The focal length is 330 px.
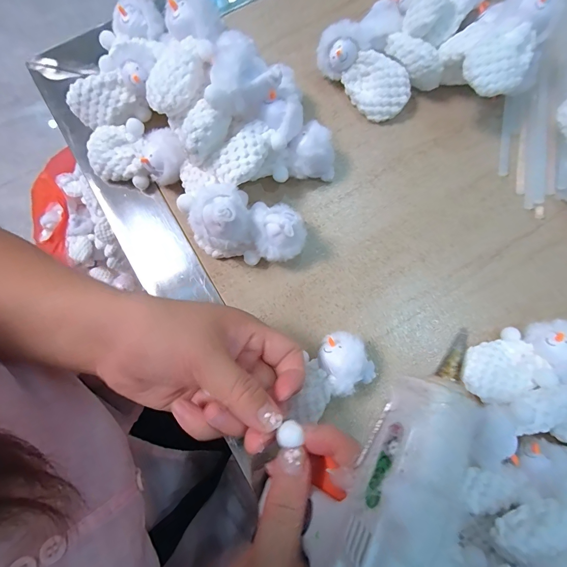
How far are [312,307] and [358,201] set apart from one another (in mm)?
99

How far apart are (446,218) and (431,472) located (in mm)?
222

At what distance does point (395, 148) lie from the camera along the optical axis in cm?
29.1

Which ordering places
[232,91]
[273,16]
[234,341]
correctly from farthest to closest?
[273,16] > [232,91] > [234,341]

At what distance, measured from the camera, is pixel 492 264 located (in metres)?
0.274

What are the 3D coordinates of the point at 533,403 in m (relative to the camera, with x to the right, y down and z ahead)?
(0.163, 0.078, 0.218)

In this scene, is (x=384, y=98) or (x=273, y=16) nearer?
(x=384, y=98)

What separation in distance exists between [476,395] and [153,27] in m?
0.384

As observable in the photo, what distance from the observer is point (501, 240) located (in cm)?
27.6

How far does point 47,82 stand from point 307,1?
0.252 metres

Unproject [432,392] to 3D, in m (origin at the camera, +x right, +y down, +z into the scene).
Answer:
(0.055, 0.040, 0.124)

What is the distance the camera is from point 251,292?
270mm

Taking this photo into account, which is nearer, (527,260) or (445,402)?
(445,402)

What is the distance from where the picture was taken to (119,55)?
9.78 inches

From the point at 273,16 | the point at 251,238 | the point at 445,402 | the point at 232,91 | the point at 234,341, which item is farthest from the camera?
the point at 273,16

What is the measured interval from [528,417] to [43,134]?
137.0 cm

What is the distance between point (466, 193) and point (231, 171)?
19.8 cm

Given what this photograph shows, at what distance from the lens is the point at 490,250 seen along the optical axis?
275 mm

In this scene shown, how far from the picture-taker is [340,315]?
267 mm

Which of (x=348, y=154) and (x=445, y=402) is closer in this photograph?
(x=445, y=402)

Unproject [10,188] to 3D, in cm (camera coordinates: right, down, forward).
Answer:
(-85.1, -29.6, 104.4)

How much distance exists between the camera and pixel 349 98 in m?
0.296

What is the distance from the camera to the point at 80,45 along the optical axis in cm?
30.3
